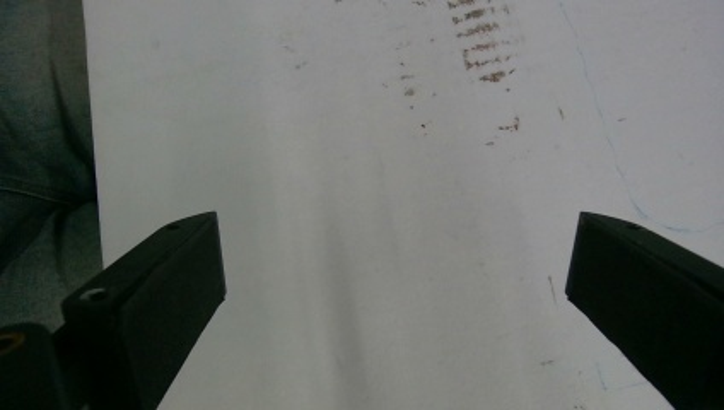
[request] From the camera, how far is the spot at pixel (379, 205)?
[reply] Approximately 8.3 in
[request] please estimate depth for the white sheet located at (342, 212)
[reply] Approximately 8.2 in
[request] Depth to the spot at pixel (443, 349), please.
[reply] Approximately 7.8 in
